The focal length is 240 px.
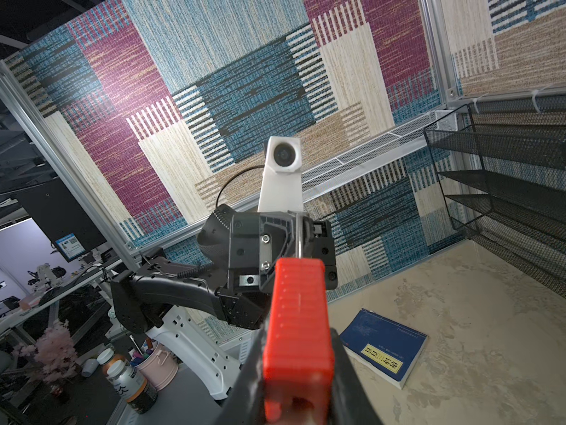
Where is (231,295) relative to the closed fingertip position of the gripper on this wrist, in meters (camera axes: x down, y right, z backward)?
(0.054, -0.073, -0.233)

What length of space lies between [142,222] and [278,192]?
2.097ft

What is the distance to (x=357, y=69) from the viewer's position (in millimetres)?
626

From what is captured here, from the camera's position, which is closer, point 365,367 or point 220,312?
point 220,312

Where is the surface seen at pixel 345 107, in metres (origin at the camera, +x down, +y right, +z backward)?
(-0.274, 0.175, -0.654)

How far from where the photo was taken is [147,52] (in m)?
0.60

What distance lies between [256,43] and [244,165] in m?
0.29

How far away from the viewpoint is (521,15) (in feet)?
1.32

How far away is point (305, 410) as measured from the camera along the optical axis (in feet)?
0.23

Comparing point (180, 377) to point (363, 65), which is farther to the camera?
point (180, 377)

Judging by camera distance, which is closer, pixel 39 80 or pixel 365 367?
pixel 365 367

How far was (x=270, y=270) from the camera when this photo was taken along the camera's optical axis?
0.20 m

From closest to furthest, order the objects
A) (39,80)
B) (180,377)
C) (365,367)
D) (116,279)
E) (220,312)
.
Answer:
1. (220,312)
2. (116,279)
3. (365,367)
4. (39,80)
5. (180,377)

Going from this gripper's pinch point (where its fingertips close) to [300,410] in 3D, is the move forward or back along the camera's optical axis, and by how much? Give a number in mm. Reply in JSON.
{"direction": "back", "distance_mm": 25}

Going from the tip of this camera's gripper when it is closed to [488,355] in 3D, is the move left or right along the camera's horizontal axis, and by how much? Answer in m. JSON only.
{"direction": "right", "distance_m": 0.402}

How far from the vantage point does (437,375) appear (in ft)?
1.52

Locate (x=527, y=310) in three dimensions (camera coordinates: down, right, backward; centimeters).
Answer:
(19.5, 52.2, -47.8)

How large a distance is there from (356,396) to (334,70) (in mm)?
700

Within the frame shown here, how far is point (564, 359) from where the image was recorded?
39.0cm

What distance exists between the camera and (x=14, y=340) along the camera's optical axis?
2550 millimetres

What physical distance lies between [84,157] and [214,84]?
393 millimetres

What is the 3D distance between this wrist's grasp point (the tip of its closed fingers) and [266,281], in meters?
0.10

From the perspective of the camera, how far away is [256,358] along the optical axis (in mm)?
77

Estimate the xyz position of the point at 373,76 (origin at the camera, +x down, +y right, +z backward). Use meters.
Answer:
(-0.347, 0.247, -0.632)

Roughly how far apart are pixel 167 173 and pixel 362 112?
57.3 centimetres

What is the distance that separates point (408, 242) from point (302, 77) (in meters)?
0.59

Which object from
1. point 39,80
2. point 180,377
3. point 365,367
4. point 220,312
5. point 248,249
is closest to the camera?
point 248,249
